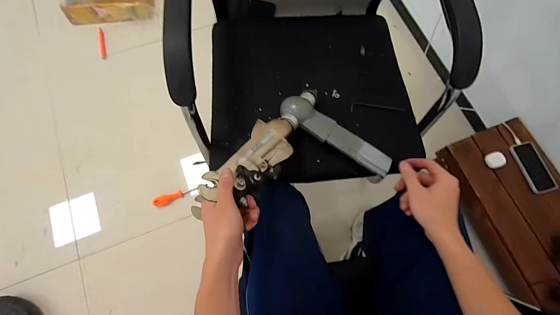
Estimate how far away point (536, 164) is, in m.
0.875
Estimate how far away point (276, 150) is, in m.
0.462
